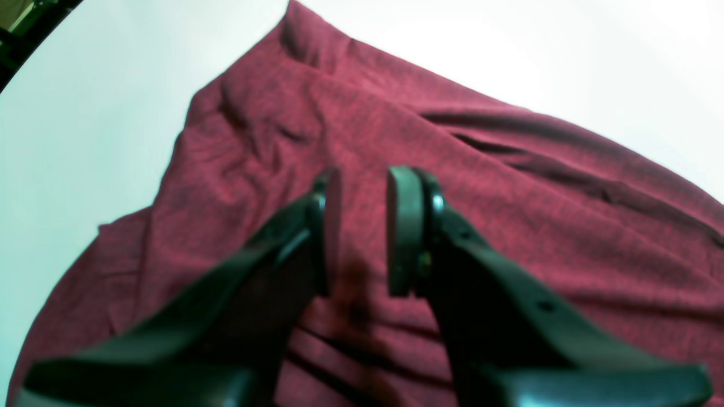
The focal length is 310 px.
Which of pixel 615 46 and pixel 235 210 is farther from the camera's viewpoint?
pixel 615 46

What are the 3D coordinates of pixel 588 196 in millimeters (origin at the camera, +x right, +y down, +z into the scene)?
(121, -6, 168)

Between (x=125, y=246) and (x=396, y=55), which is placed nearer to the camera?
(x=125, y=246)

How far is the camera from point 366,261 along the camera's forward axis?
0.151 m

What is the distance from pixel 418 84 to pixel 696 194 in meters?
0.168

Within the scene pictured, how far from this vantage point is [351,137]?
17.5cm

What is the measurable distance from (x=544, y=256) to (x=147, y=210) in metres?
0.205

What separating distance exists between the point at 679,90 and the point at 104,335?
0.355 m

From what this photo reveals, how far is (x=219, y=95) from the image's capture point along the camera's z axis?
184 millimetres

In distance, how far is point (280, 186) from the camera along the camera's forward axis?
0.534 ft

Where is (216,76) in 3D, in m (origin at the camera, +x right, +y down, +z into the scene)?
(-0.093, -0.081, 0.189)

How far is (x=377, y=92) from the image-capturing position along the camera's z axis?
0.188 m

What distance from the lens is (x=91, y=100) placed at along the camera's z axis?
18.0 cm

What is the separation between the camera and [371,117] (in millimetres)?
180

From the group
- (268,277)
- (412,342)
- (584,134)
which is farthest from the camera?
(584,134)

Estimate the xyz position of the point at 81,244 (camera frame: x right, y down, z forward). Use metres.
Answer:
(-0.142, 0.019, 0.151)

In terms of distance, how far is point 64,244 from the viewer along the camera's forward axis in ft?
0.494

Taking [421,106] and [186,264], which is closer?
[186,264]

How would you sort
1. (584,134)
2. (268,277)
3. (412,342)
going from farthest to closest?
(584,134) → (412,342) → (268,277)

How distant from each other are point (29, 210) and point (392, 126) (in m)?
0.197

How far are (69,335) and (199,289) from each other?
0.130 meters

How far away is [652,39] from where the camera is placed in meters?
0.212

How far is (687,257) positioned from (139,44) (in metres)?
0.342
